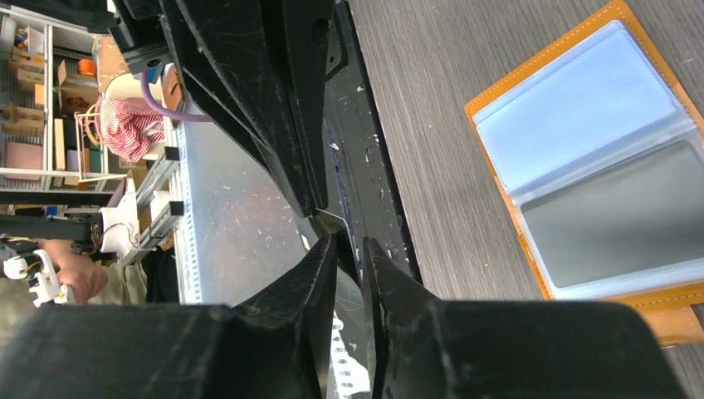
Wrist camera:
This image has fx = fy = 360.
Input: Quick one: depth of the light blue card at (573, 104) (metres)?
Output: 0.207
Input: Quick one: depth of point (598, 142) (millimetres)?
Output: 198
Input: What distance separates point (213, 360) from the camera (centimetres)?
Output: 3.2
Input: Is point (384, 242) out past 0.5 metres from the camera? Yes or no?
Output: No
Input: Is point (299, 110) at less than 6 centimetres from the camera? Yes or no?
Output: No
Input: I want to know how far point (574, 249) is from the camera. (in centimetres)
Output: 20.4
